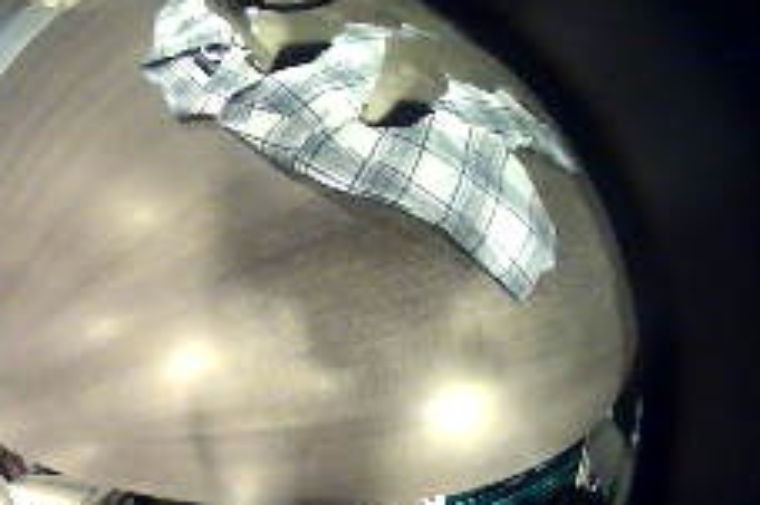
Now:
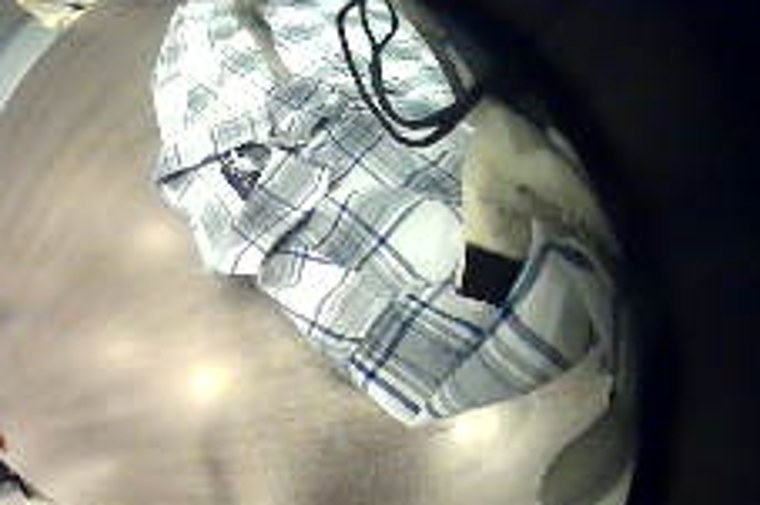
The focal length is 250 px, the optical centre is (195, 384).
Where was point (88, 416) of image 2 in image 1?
[72, 348]
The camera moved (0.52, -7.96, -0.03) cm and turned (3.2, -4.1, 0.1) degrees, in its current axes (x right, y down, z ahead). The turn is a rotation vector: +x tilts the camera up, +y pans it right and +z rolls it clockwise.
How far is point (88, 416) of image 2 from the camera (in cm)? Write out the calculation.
Match in image 1: (72, 348)
Lens distortion: too large to triangulate
Estimated depth ≈ 35.5 cm
